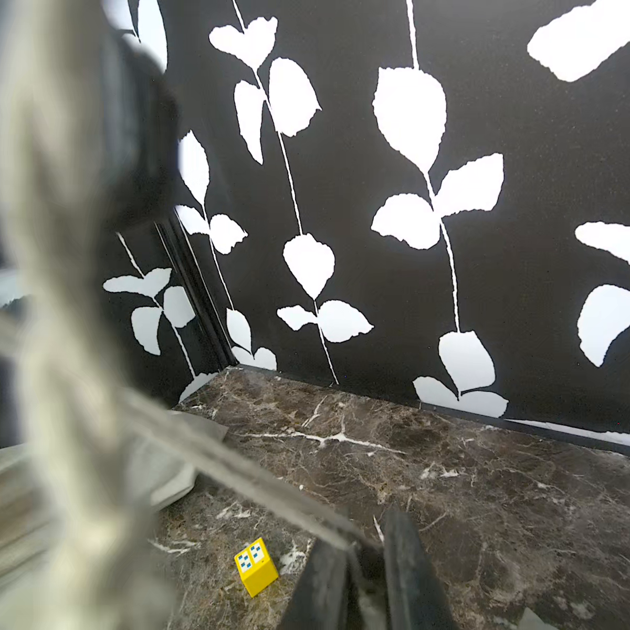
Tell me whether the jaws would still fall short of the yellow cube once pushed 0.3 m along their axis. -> no
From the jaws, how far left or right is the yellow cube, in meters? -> left: 0.11 m
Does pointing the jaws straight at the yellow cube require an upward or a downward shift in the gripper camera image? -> down
